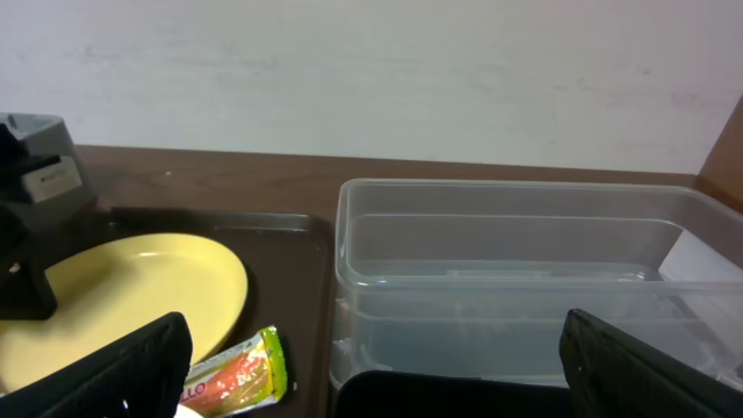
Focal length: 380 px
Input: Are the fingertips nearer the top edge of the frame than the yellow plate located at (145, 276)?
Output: no
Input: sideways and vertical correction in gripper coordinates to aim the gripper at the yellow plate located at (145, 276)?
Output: 20.9 cm left / 13.3 cm down
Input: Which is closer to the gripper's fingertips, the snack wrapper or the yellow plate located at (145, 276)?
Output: the snack wrapper
